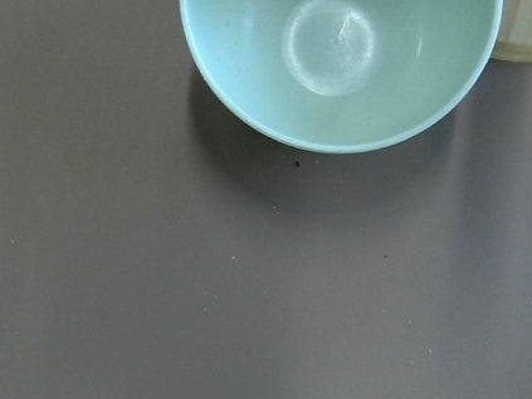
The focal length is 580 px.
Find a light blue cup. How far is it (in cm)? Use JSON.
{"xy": [333, 57], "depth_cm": 29.3}
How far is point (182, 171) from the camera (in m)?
0.301
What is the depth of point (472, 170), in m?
0.299
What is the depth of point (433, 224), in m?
0.299
